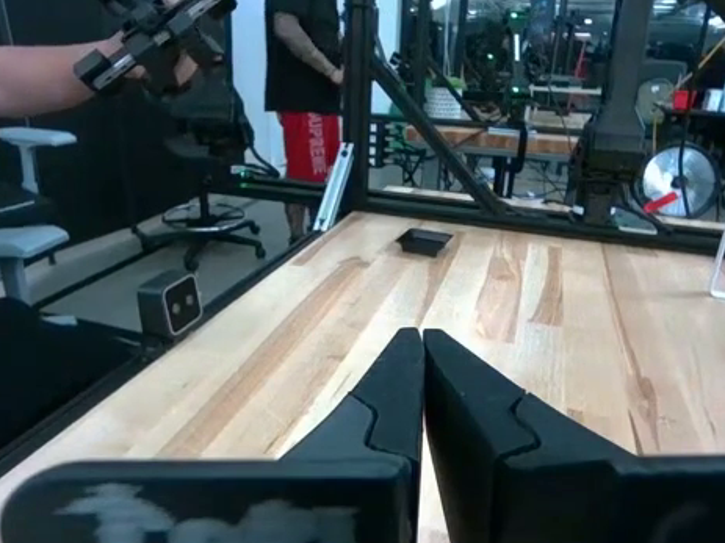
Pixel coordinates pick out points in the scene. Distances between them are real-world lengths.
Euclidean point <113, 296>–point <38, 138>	114.6 centimeters
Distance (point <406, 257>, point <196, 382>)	33.5 centimeters
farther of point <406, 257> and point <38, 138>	point <38, 138>
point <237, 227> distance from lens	361.9 centimeters
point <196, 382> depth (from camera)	38.8 centimeters
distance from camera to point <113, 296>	271.2 centimeters
